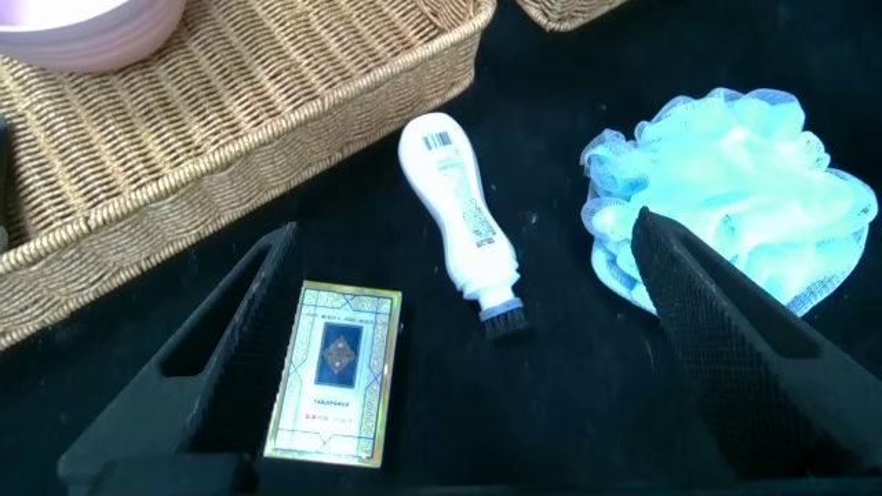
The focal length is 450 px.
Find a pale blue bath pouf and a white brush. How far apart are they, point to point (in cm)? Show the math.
Pale blue bath pouf: at (731, 193), depth ≈ 21.9 cm
White brush: at (462, 221), depth ≈ 26.8 cm
Offset across the image ≈ 13.1 cm
Depth offset = 26.8 - 21.9 = 4.9 cm
Straight-line distance = √(offset across the image² + depth offset²) = √(13.1² + 4.9²) = 14.0 cm
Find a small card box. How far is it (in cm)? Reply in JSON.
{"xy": [338, 369], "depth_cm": 24.6}
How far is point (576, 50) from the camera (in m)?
0.368
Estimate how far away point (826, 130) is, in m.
0.365
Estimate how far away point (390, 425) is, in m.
0.255
